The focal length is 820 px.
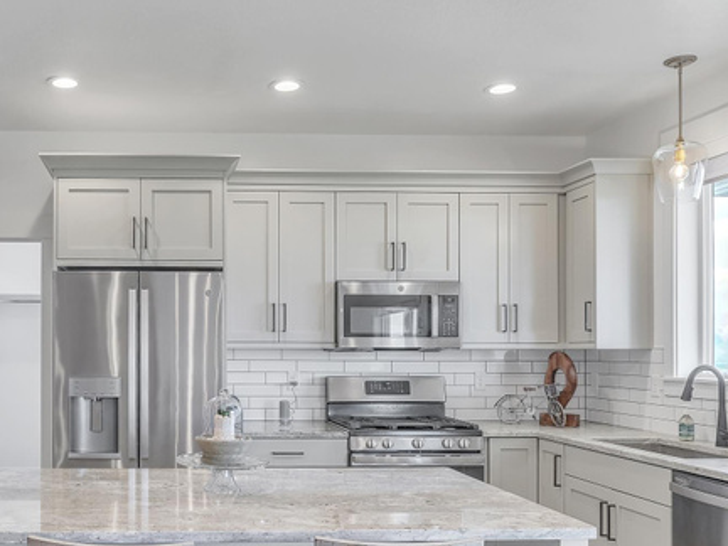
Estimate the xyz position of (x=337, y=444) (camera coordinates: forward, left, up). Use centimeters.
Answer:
(468, 17, -98)

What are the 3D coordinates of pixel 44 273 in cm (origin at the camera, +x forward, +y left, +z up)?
(490, 202, 0)

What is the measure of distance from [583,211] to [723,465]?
197 cm

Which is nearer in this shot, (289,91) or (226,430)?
(226,430)

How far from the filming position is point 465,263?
531 centimetres

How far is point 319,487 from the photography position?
2637mm

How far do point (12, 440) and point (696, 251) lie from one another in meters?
5.27

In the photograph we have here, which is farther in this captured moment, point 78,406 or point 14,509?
point 78,406

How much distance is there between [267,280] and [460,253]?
3.97 feet

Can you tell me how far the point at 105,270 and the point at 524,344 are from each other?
8.61 ft

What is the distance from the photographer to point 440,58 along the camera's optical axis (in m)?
4.07

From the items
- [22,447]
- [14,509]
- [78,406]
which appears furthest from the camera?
[22,447]

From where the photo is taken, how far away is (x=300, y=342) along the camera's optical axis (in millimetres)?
5051

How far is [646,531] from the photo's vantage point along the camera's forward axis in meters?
3.92

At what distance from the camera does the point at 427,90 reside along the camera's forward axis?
456cm

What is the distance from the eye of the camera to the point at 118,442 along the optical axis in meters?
4.31

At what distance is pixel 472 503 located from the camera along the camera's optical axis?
2499 millimetres

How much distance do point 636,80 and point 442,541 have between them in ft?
10.9

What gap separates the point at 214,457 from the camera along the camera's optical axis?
7.73 feet

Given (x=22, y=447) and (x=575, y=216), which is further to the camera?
(x=22, y=447)

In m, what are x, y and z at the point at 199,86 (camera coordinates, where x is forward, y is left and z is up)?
(4.25, 0.87, 0.97)

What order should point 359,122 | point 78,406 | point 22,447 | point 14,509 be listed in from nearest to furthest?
point 14,509, point 78,406, point 359,122, point 22,447

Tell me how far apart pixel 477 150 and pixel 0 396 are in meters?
4.36
